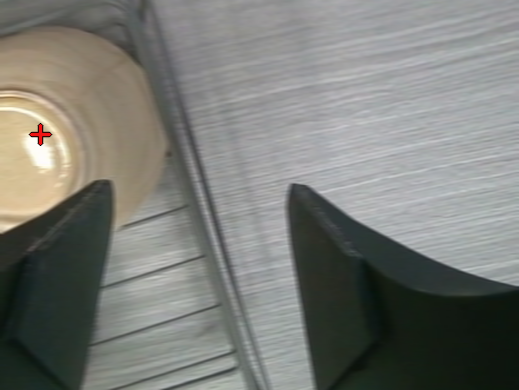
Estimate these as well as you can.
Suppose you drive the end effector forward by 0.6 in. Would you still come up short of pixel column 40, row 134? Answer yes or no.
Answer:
yes
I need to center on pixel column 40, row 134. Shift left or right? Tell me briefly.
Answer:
The side of the gripper that pixel column 40, row 134 is on is the left.
